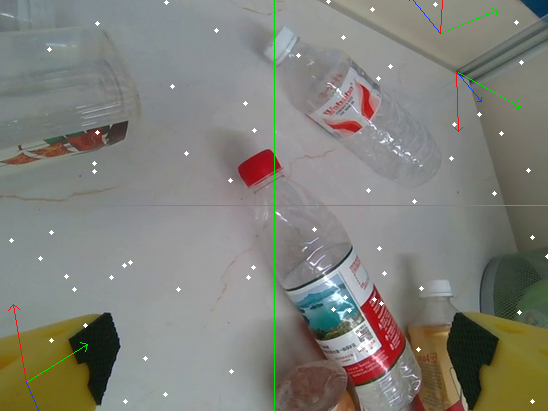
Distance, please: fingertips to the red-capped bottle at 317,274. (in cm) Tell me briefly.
Estimated at 15.4 cm.
